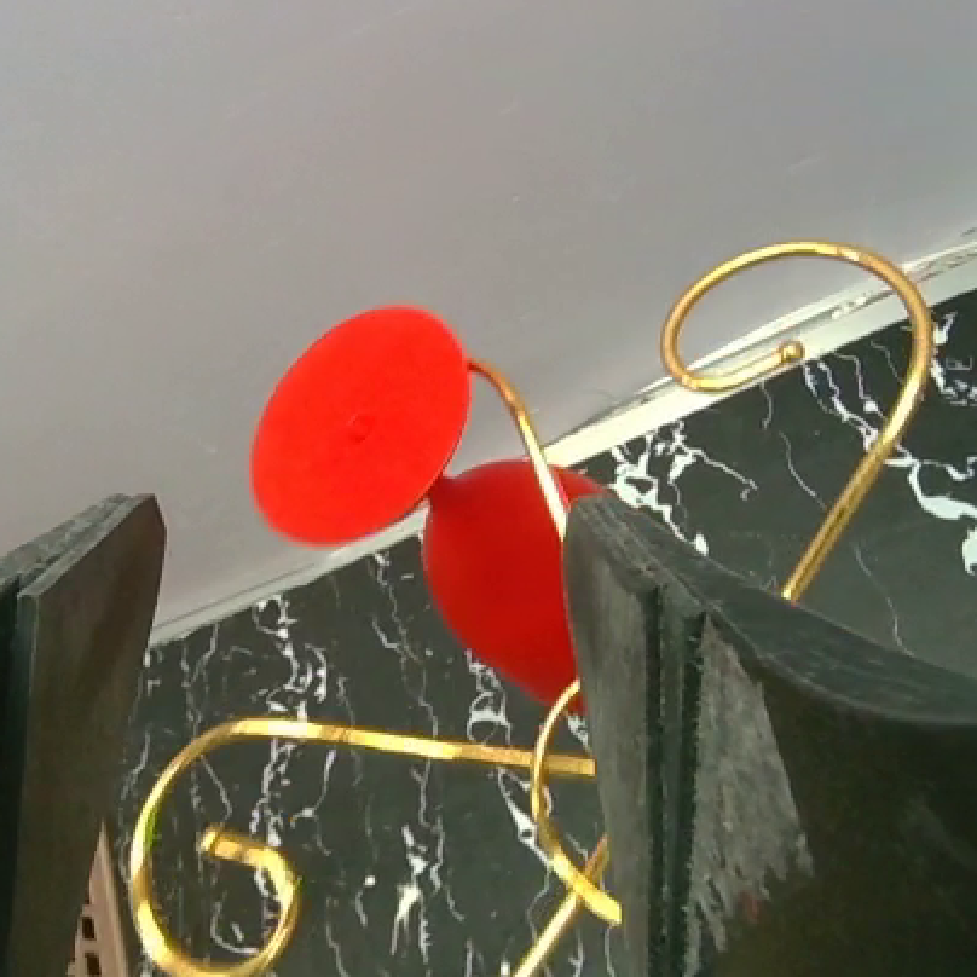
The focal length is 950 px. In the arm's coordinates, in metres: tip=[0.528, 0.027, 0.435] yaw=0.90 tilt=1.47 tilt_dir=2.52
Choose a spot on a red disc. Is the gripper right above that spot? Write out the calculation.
Red disc: pixel (363, 421)
Where the gripper would land: (761, 850)
Gap right in the picture ≈ -0.043 m
Gap up in the picture ≈ 0.075 m
Picture right, in the arm's axes = (cos(yaw), sin(yaw)) = (cos(0.90), sin(0.90)) = (0.622, 0.783)
Picture up, in the arm's axes = (-sin(yaw), cos(yaw)) = (-0.783, 0.622)
Move = gap right × picture right + gap up × picture up = -0.043 × (0.622, 0.783) + 0.075 × (-0.783, 0.622) = (-0.085, 0.013) m
Target = tip + move = (0.528, 0.027) + (-0.085, 0.013) = (0.443, 0.040) m
Distance to move = √((-0.085)² + 0.013²) = 0.086 m
Lined up (within 0.02 m)? 0.086 ≥ 0.02, so no
